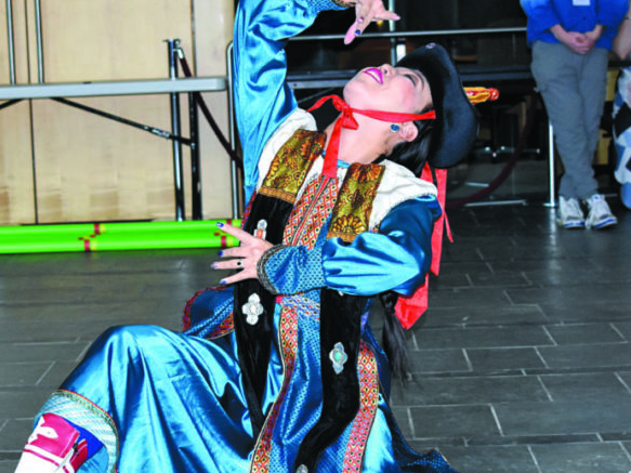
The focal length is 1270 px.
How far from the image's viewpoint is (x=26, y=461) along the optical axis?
2324 millimetres

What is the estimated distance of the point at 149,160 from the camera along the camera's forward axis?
760cm

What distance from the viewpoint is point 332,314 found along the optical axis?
99.3 inches

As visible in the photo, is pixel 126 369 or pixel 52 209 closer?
pixel 126 369

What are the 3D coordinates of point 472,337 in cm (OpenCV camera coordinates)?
(52, 34, 430)

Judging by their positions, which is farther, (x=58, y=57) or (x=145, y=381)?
(x=58, y=57)

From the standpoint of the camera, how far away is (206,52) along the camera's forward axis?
748 centimetres

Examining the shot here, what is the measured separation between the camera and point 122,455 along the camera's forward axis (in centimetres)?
246

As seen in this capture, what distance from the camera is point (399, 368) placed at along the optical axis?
8.91 ft

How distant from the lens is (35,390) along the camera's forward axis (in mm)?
3718

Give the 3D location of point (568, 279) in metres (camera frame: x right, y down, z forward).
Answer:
(1.02, 0.18, 5.23)

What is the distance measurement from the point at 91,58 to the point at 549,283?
3.48 meters

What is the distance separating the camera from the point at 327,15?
8940 mm

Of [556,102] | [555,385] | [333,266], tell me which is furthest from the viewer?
[556,102]

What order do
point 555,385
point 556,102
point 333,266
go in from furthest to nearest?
point 556,102, point 555,385, point 333,266

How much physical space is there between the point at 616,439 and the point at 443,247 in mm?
3071

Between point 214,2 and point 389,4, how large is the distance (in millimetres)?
1614

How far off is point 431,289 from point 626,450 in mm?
2129

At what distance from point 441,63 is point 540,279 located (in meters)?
2.80

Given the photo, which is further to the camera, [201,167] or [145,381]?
[201,167]

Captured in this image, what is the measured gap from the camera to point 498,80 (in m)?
7.53

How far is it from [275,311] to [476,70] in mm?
4933

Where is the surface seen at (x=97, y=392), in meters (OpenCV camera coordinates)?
(-0.41, 0.30, 2.40)
